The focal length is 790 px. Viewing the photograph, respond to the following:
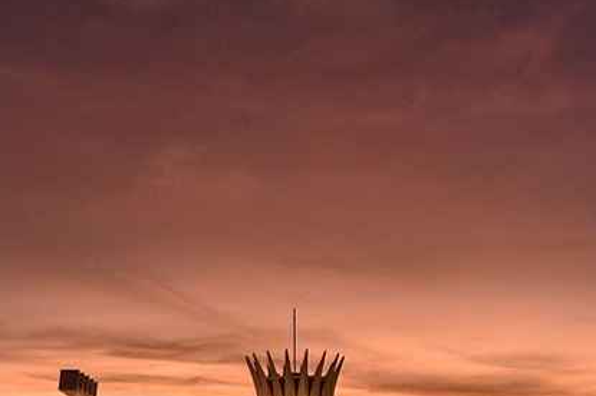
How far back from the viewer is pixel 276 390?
61.0 meters

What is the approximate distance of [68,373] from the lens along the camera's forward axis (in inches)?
2514

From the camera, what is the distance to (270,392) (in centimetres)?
6140

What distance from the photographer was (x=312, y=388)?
200 ft
